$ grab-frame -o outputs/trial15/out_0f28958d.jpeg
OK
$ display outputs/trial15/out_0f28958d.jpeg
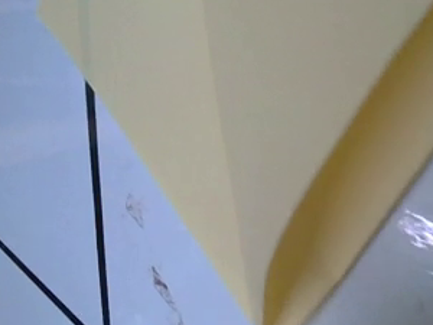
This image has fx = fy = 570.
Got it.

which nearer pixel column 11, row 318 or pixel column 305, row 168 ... pixel column 305, row 168
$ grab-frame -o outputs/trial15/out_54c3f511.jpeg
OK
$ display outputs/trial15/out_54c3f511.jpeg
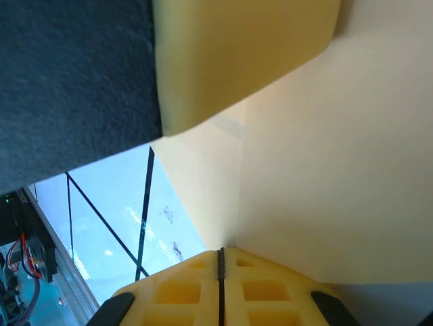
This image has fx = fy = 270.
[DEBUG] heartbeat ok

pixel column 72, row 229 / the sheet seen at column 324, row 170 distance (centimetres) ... 23
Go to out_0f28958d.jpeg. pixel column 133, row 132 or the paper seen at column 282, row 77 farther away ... pixel column 133, row 132
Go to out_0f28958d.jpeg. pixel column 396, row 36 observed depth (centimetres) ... 7
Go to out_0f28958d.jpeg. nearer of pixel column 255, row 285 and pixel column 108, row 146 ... pixel column 255, row 285
